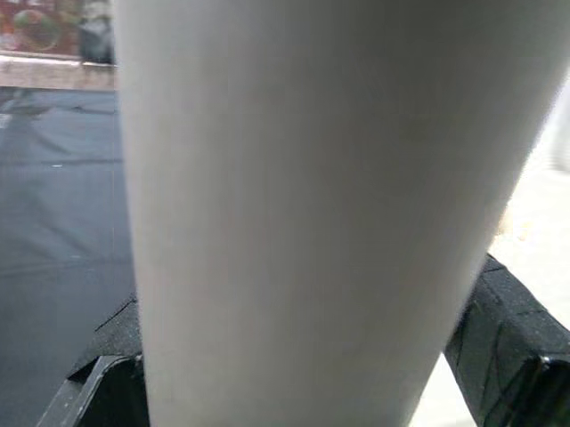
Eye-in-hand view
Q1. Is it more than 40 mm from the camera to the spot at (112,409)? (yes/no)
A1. Yes

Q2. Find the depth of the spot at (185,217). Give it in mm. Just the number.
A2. 46

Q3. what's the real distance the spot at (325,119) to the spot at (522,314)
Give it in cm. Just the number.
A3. 5.3

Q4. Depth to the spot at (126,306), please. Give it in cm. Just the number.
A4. 7.5

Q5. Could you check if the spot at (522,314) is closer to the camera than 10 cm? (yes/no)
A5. Yes

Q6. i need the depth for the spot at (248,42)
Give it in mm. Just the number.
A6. 37

